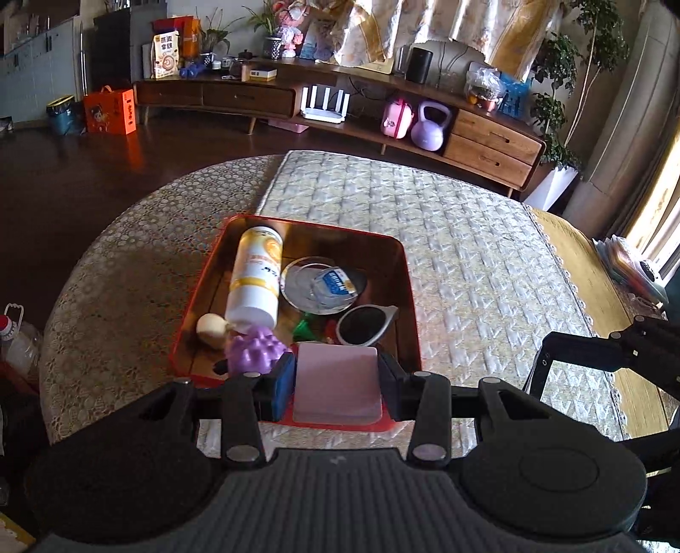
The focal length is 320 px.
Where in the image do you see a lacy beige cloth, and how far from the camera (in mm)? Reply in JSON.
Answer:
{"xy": [127, 263], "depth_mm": 325}

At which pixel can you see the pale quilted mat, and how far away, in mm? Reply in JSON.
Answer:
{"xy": [467, 255], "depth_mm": 432}

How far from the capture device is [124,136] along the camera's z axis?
5.234 ft

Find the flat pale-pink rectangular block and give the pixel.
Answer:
[335, 385]

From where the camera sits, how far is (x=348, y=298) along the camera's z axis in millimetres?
285

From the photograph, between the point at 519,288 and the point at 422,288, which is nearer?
the point at 422,288

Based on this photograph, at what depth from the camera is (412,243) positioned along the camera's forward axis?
429mm

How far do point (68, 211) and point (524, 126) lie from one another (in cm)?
242.9

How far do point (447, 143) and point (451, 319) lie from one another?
56.74 inches

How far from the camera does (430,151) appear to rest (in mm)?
1535

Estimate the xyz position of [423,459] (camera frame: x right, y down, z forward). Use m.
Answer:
(0.018, 0.036, 0.057)

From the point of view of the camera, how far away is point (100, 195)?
3.861 ft

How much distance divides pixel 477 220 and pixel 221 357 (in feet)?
1.515

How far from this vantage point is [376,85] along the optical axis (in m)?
1.627

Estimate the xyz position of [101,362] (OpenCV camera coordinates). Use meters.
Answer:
(-0.227, 0.076, 0.239)

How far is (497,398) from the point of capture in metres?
0.076

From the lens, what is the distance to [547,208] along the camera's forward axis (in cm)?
158.3

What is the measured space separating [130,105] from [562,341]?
2.324m

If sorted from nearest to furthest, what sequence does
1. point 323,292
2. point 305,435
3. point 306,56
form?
point 305,435
point 323,292
point 306,56

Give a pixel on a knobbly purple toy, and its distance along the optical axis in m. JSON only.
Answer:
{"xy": [254, 353], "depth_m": 0.219}

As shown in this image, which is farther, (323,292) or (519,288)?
(519,288)
